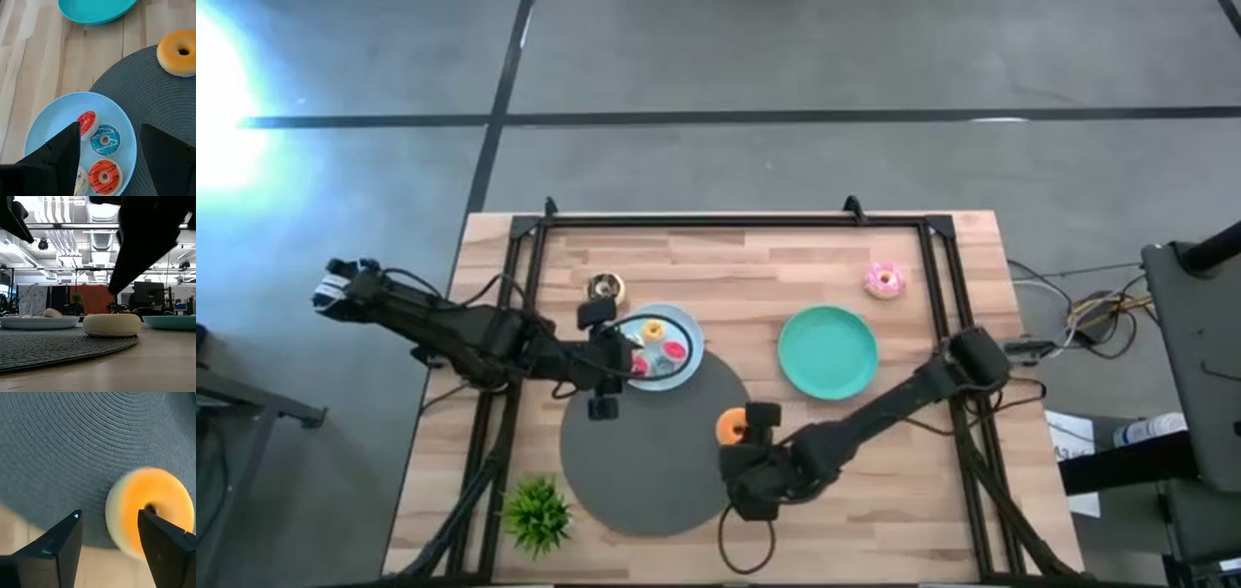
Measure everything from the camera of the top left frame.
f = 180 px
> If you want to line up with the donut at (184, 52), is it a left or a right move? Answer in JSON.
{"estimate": "right"}
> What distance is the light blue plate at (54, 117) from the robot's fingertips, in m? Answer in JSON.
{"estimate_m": 0.223}
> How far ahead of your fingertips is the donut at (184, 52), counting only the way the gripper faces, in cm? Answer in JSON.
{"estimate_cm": 19.8}
